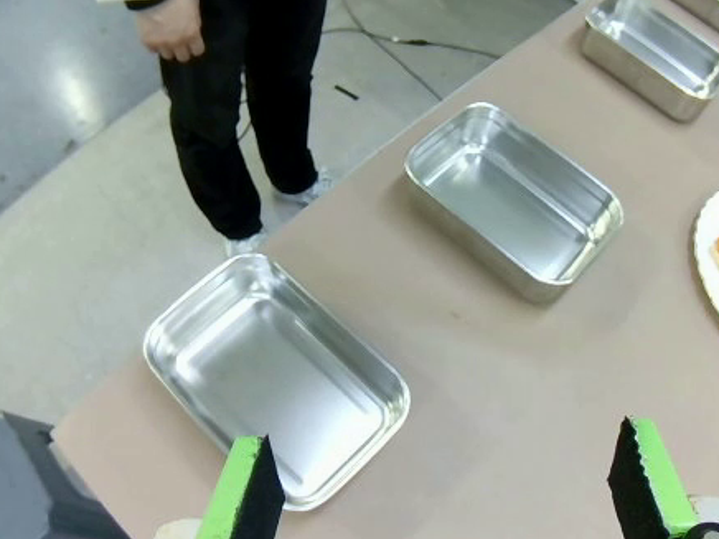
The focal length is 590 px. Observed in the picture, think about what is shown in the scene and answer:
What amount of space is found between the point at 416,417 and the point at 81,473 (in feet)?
0.923

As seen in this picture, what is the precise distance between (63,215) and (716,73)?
1.554 meters

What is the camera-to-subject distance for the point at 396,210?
562 millimetres

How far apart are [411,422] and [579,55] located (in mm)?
513

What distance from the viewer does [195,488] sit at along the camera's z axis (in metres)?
0.433

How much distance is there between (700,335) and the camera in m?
0.511

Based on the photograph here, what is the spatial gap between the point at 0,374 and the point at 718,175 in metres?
1.519

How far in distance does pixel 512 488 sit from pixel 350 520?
0.131 m

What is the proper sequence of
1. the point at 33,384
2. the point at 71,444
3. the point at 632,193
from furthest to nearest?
the point at 33,384, the point at 632,193, the point at 71,444

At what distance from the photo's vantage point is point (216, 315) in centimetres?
49.4

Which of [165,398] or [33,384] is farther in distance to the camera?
[33,384]

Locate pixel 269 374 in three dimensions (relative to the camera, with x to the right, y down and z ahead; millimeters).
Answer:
(-75, 86, 483)

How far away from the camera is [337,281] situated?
0.525 metres

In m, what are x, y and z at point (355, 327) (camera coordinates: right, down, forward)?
(-0.004, 0.049, 0.504)

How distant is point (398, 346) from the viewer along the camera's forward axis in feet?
1.634

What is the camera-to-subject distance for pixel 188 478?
0.437 meters

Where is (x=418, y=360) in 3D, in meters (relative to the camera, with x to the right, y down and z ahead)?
(0.049, 0.076, 0.492)

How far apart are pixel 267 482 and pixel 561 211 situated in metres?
0.499

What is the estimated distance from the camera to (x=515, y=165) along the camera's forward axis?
1.905ft

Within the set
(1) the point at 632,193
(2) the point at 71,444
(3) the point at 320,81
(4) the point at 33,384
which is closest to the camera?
(2) the point at 71,444

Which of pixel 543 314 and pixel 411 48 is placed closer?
pixel 543 314

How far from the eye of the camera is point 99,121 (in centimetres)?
170.4
